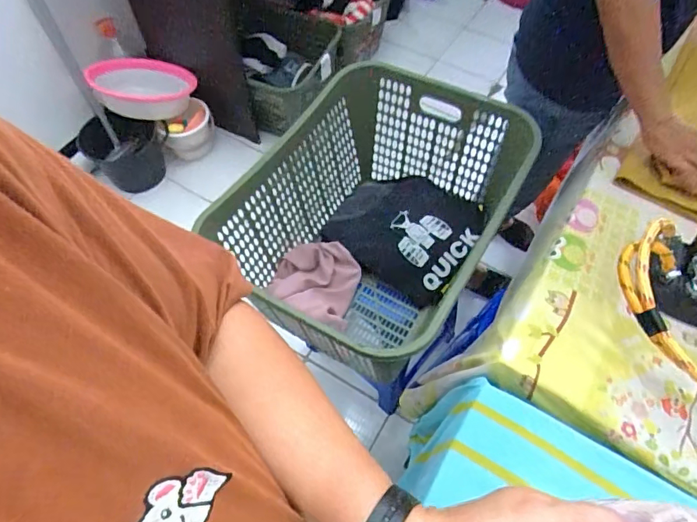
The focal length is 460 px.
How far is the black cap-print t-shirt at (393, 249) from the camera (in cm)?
101.7
